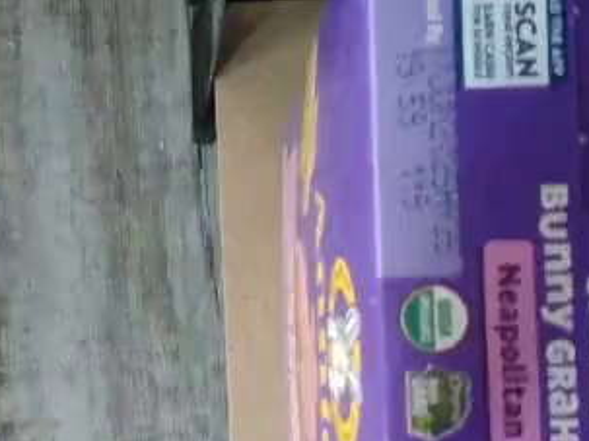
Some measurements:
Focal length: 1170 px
Which is the more distant of the purple box near x=492, y=346 and the bottom shelf near x=255, y=362? the bottom shelf
Please tell me whether the point at x=4, y=49 or the point at x=294, y=37 is farther from the camera. the point at x=4, y=49
Which is more close to camera, the point at x=339, y=26 or the point at x=230, y=35? the point at x=339, y=26
Camera distance of the point at x=525, y=109? I need it in centimeters. Round it. approx. 18 cm
Estimate how far from the lens the point at x=566, y=274 is. I need it in centimeters. Round it. approx. 18 cm
Work out how far the point at x=551, y=408 is from the camera's viewpoint. I need it in centimeters. Round it. approx. 17 cm
